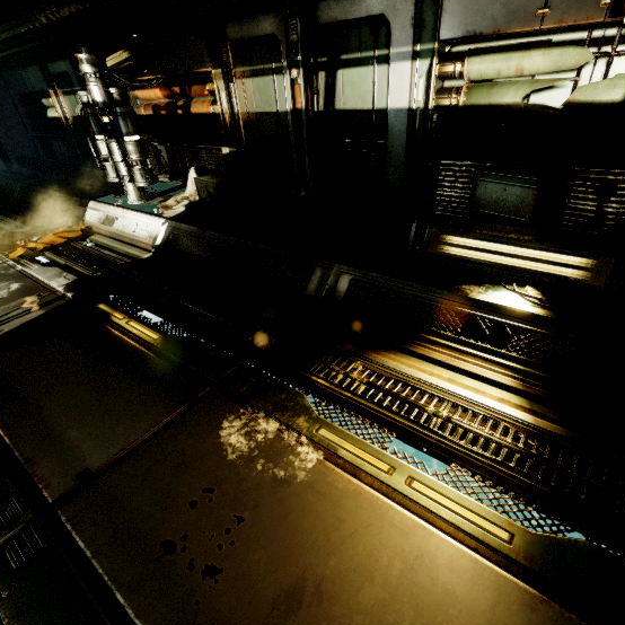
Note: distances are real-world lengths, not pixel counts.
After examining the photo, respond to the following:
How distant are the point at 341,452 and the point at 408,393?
0.87 m

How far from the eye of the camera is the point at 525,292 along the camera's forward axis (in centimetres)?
343

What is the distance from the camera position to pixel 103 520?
229 centimetres

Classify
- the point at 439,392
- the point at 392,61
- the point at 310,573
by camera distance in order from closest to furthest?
the point at 310,573
the point at 439,392
the point at 392,61

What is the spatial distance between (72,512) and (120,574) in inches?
24.7

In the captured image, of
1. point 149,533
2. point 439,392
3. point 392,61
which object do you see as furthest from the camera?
point 392,61

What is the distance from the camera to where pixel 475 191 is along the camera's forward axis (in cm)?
393

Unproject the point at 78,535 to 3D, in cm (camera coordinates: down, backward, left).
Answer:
(142, -223, 148)

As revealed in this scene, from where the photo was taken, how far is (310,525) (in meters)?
2.16

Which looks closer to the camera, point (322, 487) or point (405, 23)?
point (322, 487)

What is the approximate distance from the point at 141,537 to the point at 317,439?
128 centimetres

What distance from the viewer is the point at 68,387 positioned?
345 cm

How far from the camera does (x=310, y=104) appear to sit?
554 cm

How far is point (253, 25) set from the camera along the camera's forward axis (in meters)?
5.68

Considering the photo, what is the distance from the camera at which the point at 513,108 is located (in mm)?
4089

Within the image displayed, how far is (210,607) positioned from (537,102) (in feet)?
17.9

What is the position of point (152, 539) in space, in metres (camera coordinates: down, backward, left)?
(1.41, -2.16, 0.98)

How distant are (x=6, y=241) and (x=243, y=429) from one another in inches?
278

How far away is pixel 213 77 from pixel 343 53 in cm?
274

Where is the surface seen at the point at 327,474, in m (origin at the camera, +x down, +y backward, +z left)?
(1.13, -2.45, -0.11)

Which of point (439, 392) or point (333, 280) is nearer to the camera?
point (439, 392)

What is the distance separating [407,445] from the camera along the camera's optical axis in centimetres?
538
